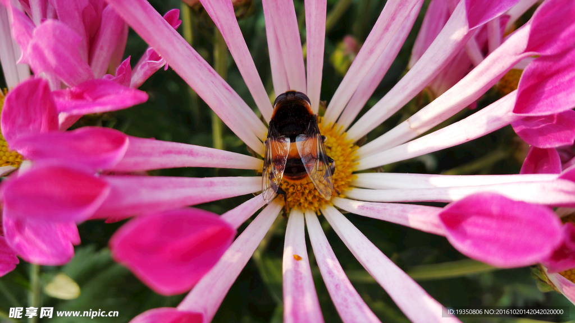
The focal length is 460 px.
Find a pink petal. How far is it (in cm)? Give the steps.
Position in the image: (439, 180)
Opposite edges: (351, 181), (556, 176)
Span in the image = sqrt((556 - 351)**2 + (181 - 176)**2) = 205 px
Physical span ~ 2.4 cm
Depth = focal length * physical span / span in the image = 460 * 2.4 / 205 = 5.4 cm
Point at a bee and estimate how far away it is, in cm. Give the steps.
Position in the image: (295, 147)
Opposite edges: (286, 206), (290, 90)
Span in the image = sqrt((290 - 286)**2 + (206 - 90)**2) = 116 px
Physical span ~ 1.4 cm
Depth = focal length * physical span / span in the image = 460 * 1.4 / 116 = 5.6 cm
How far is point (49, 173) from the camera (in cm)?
3.2
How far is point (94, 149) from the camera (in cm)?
3.6
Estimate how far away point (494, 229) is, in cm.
3.7
